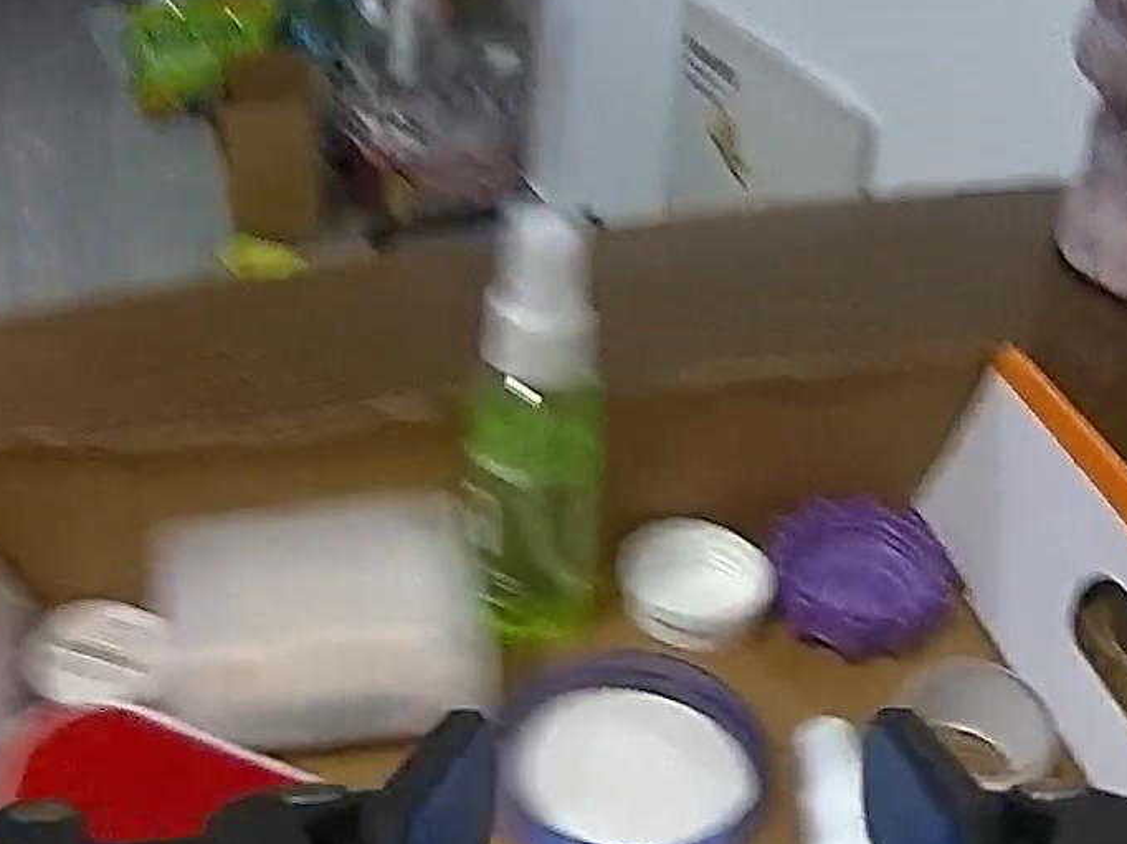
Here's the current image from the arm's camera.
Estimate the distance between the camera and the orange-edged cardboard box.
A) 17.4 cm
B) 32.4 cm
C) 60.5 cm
B)
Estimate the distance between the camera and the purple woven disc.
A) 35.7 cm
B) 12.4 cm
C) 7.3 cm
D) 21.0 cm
A)
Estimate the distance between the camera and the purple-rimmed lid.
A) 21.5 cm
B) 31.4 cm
B)
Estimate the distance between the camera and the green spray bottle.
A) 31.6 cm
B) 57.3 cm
A)
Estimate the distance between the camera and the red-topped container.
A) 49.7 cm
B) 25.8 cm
B)
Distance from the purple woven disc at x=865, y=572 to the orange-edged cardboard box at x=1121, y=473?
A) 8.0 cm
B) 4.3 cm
A)
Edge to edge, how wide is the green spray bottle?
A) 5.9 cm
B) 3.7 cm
B)
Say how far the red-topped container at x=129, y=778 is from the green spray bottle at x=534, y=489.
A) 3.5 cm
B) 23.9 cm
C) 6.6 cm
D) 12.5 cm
D)
